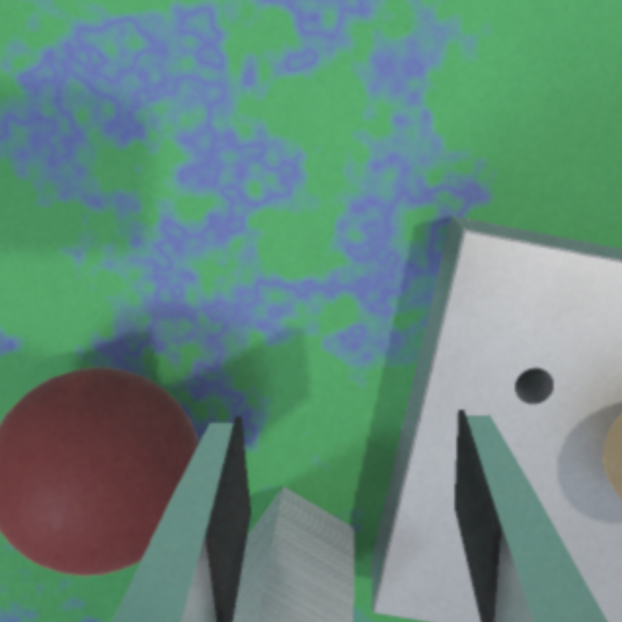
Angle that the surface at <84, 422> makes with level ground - 52 degrees
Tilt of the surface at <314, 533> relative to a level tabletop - 90 degrees
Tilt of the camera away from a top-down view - 16 degrees
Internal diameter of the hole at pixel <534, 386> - 0.008 m
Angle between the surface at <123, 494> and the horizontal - 36 degrees
